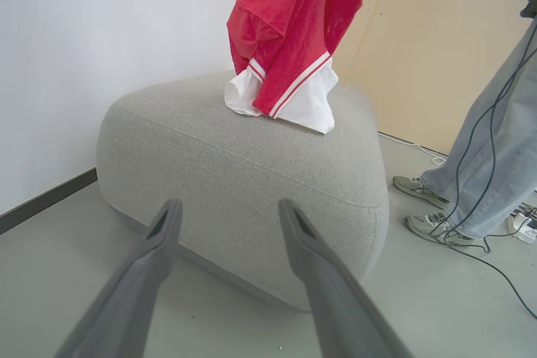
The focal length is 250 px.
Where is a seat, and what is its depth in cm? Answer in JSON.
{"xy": [236, 163], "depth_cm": 37.1}
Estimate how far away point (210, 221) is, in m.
0.40
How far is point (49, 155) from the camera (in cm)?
57.6
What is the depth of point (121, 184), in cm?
46.4
